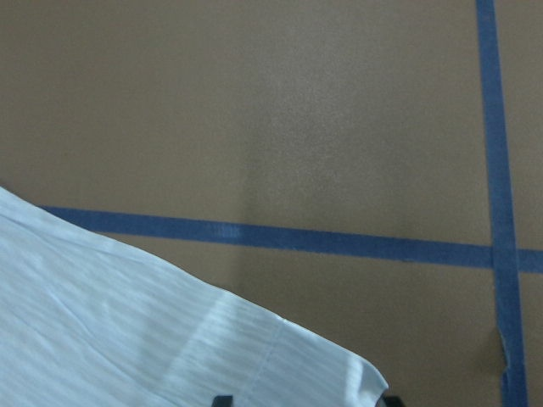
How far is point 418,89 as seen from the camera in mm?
199

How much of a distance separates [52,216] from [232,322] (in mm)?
101

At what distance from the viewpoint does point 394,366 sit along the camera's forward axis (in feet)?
0.52

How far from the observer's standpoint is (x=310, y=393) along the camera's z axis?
154mm

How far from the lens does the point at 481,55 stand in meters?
0.20

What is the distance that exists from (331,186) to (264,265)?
48mm

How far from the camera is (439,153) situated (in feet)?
0.61

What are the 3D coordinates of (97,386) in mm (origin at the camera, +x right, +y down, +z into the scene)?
(-72, 75, 160)

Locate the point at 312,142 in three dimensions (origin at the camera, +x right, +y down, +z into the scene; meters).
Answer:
(0.020, -0.029, 0.193)

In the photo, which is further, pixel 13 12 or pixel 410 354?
pixel 13 12

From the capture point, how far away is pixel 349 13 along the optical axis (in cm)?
21.7

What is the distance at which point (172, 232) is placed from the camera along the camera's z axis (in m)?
0.18

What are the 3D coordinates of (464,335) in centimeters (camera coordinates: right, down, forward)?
(7.9, 5.5, 16.1)

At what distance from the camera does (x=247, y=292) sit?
0.17 meters

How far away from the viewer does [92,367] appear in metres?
0.16

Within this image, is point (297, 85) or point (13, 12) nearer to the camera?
point (297, 85)

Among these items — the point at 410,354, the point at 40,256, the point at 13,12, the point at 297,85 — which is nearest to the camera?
the point at 410,354

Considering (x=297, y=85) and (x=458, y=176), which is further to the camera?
(x=297, y=85)

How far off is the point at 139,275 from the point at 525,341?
16.5 cm

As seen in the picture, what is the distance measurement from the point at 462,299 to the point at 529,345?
3.1cm

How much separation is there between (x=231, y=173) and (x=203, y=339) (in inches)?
3.01

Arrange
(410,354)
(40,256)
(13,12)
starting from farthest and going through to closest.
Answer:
(13,12)
(40,256)
(410,354)
